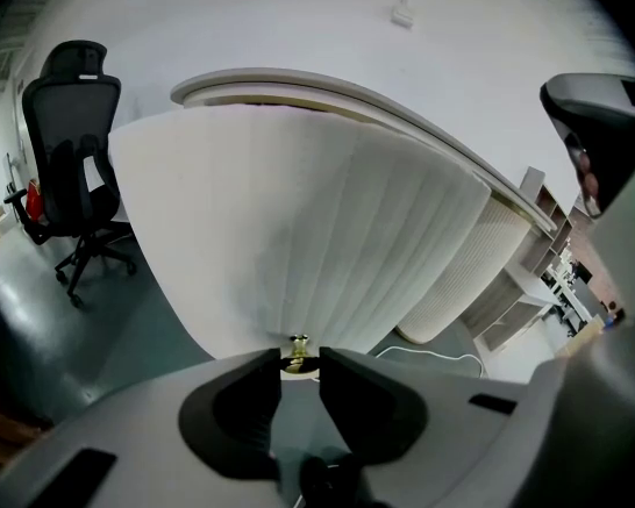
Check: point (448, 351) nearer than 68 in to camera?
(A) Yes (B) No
(A) Yes
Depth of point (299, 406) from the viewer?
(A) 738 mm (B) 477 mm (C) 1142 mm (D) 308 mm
(B) 477 mm
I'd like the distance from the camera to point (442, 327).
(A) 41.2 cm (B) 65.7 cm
(B) 65.7 cm
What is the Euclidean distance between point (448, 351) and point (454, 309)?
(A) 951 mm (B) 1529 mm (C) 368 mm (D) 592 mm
(C) 368 mm
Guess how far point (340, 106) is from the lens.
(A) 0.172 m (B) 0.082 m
(A) 0.172 m
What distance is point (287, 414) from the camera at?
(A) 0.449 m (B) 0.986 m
(A) 0.449 m
